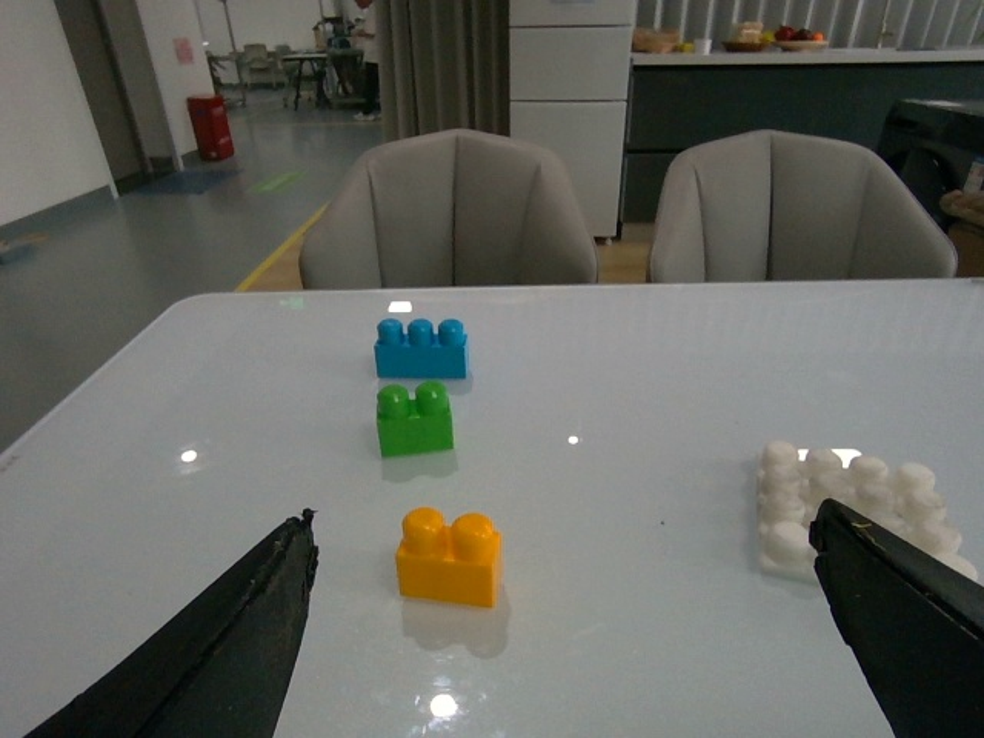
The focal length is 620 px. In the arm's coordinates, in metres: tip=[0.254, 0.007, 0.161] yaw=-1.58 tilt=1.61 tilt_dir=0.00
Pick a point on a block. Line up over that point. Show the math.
Block: pixel (449, 557)
Spot straight below the gripper: below the picture
Gap right in the picture ≈ -0.029 m
Gap up in the picture ≈ 0.206 m
Picture right, in the arm's axes = (cos(yaw), sin(yaw)) = (cos(-1.58), sin(-1.58)) = (-0.009, -1.000)
Picture up, in the arm's axes = (-sin(yaw), cos(yaw)) = (1.000, -0.009)
Move = gap right × picture right + gap up × picture up = -0.029 × (-0.009, -1.000) + 0.206 × (1.000, -0.009) = (0.206, 0.027) m
Target = tip + move = (0.254, 0.007) + (0.206, 0.027) = (0.460, 0.034) m
Distance to move = √(0.206² + 0.027²) = 0.208 m
Lined up already (within 0.02 m)? 0.208 ≥ 0.02, so no
